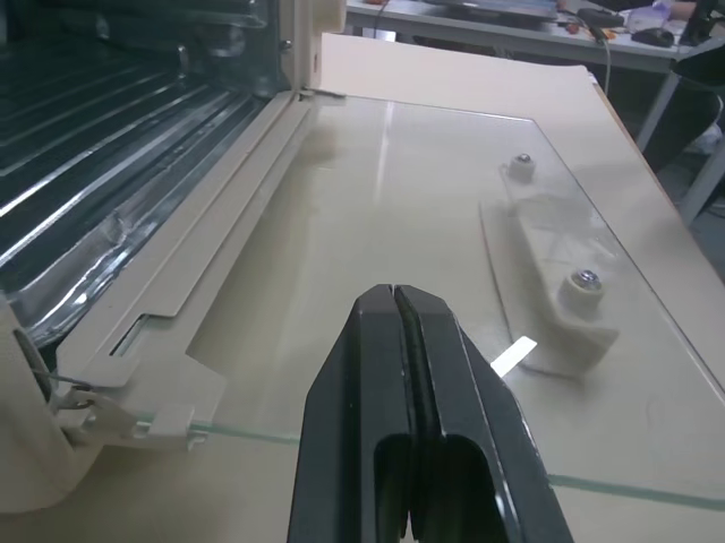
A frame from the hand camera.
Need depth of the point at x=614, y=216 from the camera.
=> 283 mm.
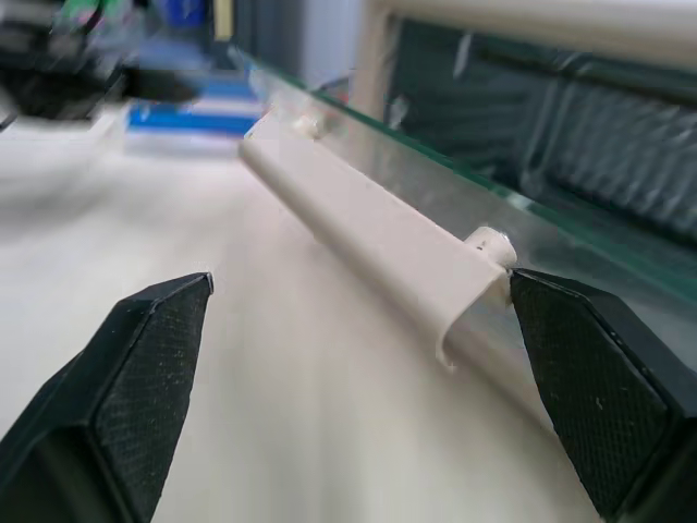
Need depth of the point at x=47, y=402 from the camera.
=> 57 mm.
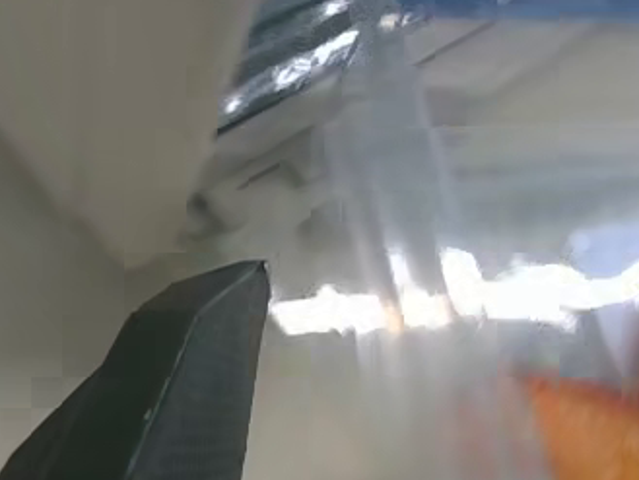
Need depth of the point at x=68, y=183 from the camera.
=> 189 mm.
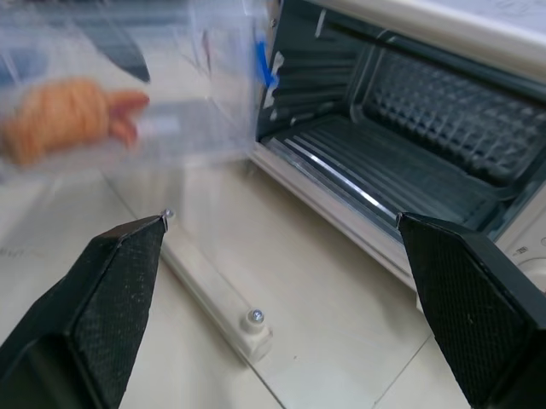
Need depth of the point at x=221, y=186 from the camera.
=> 342 mm.
